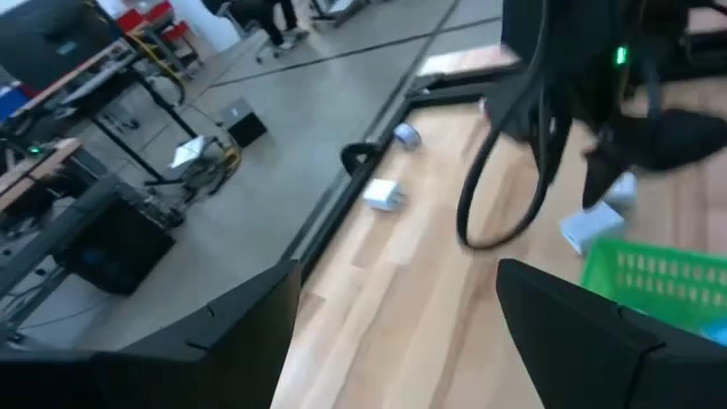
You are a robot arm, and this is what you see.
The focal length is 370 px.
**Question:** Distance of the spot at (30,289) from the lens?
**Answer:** Somewhere near 251cm.

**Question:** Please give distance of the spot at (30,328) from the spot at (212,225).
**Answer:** Just about 167cm.

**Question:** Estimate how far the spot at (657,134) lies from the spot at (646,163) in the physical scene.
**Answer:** approx 2cm

